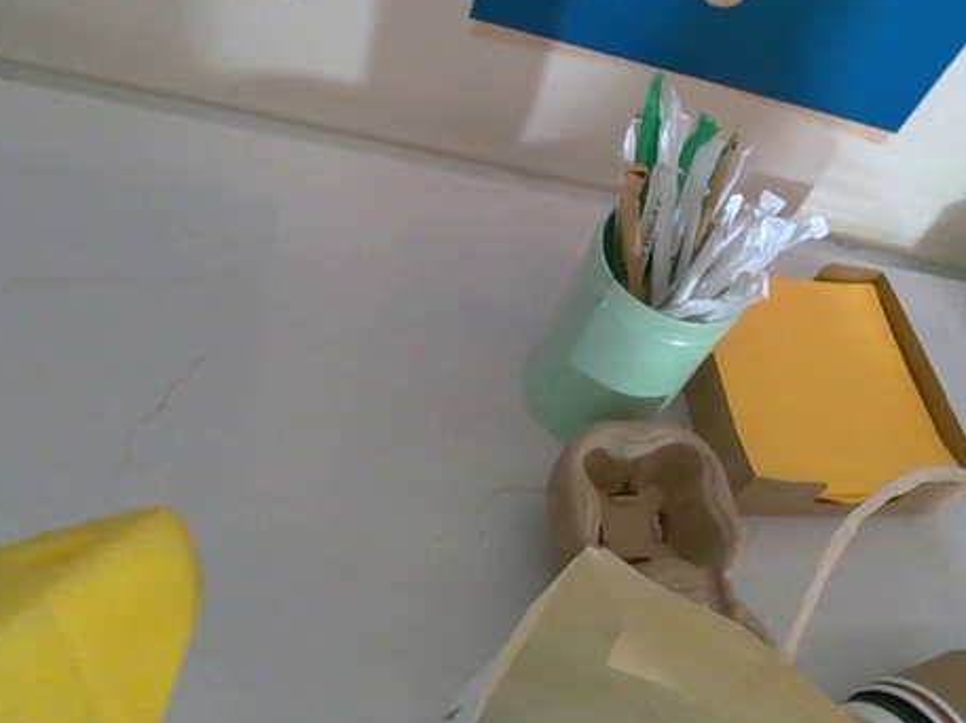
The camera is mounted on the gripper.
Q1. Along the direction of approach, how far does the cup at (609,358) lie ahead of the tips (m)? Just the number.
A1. 0.37

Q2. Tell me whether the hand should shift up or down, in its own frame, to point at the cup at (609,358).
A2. down

